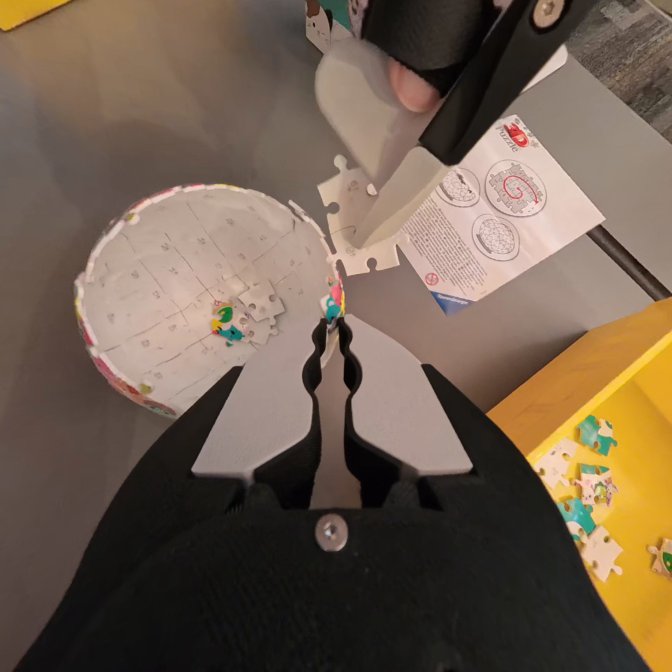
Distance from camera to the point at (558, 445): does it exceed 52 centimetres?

no

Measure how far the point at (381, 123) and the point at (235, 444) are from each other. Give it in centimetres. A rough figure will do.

12 centimetres

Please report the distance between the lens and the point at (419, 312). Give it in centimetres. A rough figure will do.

25 centimetres

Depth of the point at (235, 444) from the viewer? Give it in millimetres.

70 millimetres

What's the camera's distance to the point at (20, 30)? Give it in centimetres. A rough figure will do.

28 centimetres

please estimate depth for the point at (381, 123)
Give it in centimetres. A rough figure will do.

10 centimetres

